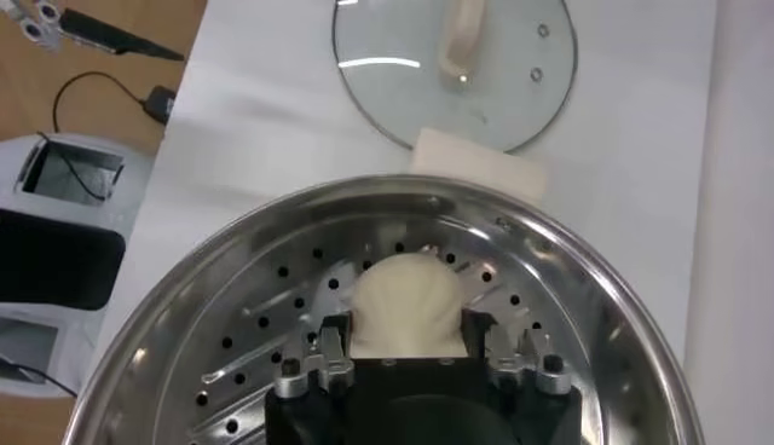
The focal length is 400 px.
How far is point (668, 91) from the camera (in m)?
0.476
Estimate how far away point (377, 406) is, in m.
0.136
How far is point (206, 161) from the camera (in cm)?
41.2
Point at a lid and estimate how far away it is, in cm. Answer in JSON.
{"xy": [457, 67], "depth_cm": 41.4}
